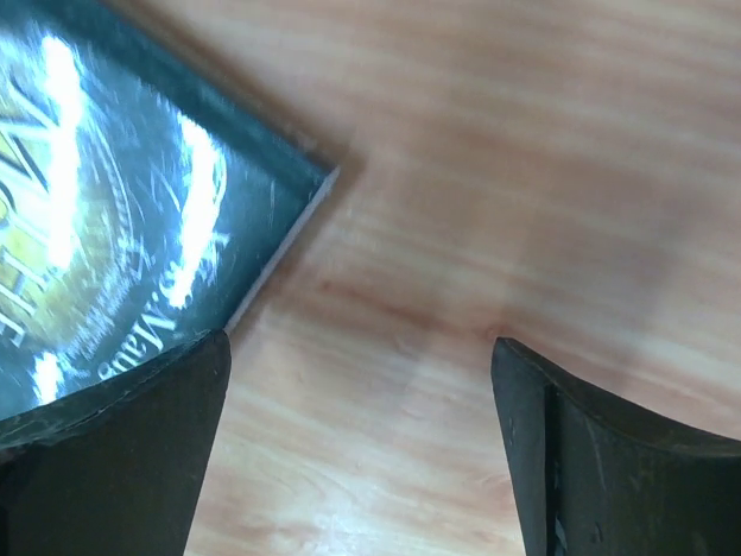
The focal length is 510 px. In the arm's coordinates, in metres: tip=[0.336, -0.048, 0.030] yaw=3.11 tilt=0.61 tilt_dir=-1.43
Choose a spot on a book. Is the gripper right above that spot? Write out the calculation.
Book: at (101, 198)
Going straight down, the gripper lands at: (366, 324)
Gap right in the picture ≈ -0.073 m
Gap up in the picture ≈ 0.042 m
Picture right, in the arm's axes = (cos(yaw), sin(yaw)) = (cos(3.11), sin(3.11)) = (-1.000, 0.032)
Picture up, in the arm's axes = (-sin(yaw), cos(yaw)) = (-0.032, -1.000)
Move = gap right * picture right + gap up * picture up = -0.073 * (-1.000, 0.032) + 0.042 * (-0.032, -1.000) = (0.072, -0.044) m
Goal = tip + move = (0.336, -0.048) + (0.072, -0.044) = (0.408, -0.092) m
Distance to move = sqrt(0.072^2 + (-0.044)^2) = 0.084 m
Lined up (within 0.02 m)? 0.084 >= 0.02, so no
